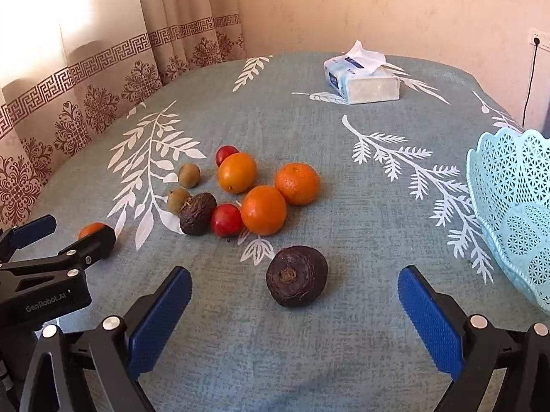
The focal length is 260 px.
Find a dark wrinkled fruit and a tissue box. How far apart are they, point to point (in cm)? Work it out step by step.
Dark wrinkled fruit: at (296, 276), depth ≈ 15.3 cm
Tissue box: at (351, 79), depth ≈ 33.6 cm
Gap across the image ≈ 23.5 cm
Depth gap = 33.6 − 15.3 = 18.3 cm
Straight-line distance = √(gap across the image² + depth gap²) = √(23.5² + 18.3²) = 29.8 cm
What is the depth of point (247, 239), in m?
0.206
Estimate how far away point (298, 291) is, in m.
0.148
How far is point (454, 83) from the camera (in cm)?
40.5
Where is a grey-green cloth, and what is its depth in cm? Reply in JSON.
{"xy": [335, 379], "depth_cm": 11.6}
